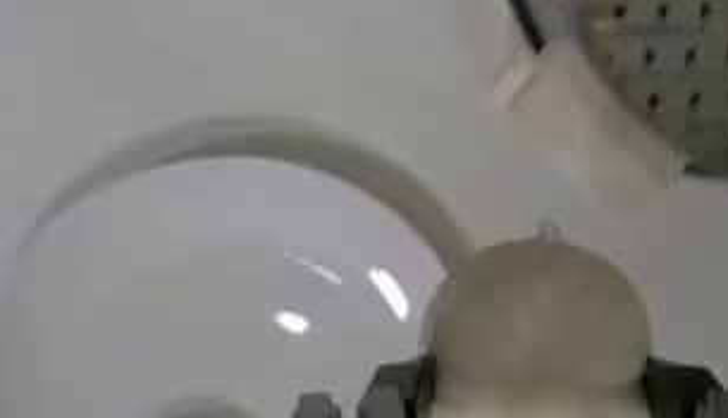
Input: depth of pixel (316,134)
Report lengths in centimetres. Roughly is fine.
Output: 53 cm
Input: i need the depth for pixel (161,192)
Report lengths in centimetres. Roughly is fine.
Output: 51 cm
Input: For this image, determine the depth of pixel (290,161). Report lengths in centimetres. Roughly is fine.
Output: 53 cm
Input: Pixel (361,65) is how far from the camera (centimetres)? Roughly is fine.
Output: 52 cm
